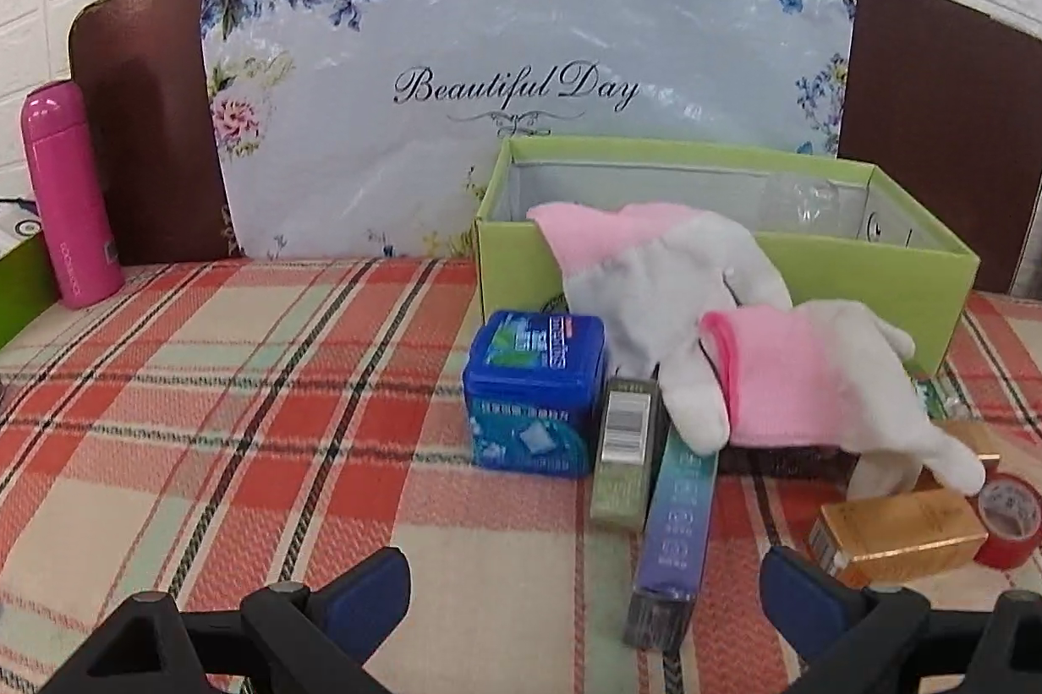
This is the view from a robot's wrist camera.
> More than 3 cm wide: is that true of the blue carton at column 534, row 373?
Yes
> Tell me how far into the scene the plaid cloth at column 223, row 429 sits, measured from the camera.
About 29.1 cm
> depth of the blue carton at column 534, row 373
About 24.9 cm
